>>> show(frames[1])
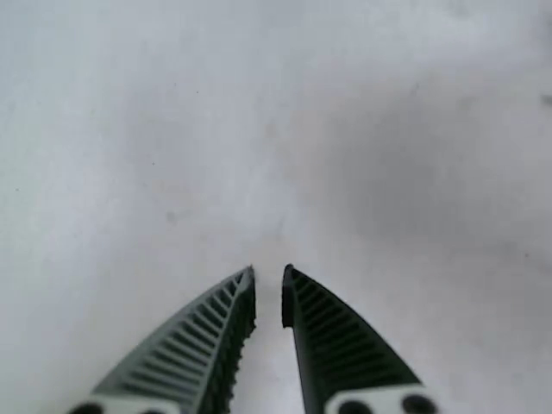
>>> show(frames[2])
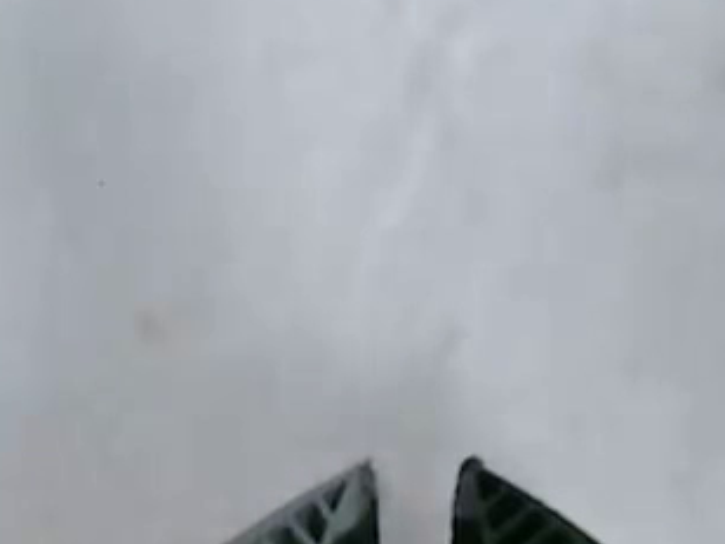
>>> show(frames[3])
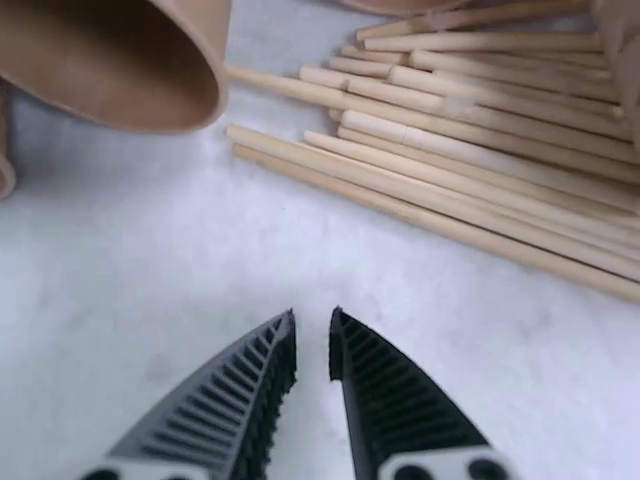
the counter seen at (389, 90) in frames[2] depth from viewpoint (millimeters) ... 177
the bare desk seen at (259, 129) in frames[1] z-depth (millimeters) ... 176
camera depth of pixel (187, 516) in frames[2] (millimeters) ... 169
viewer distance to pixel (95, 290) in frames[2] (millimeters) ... 184
